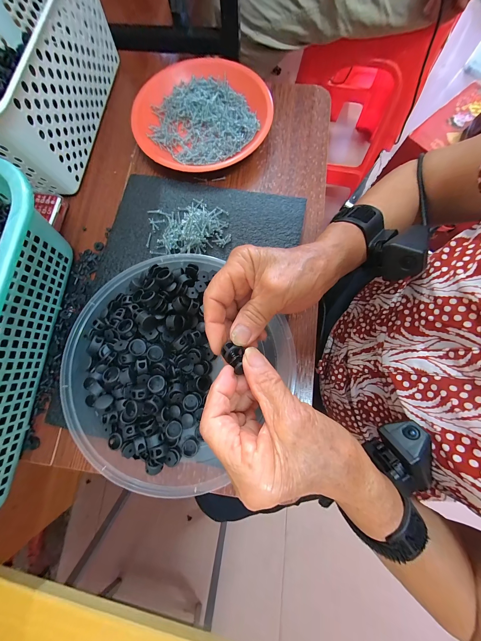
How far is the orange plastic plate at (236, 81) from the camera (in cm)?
31.7
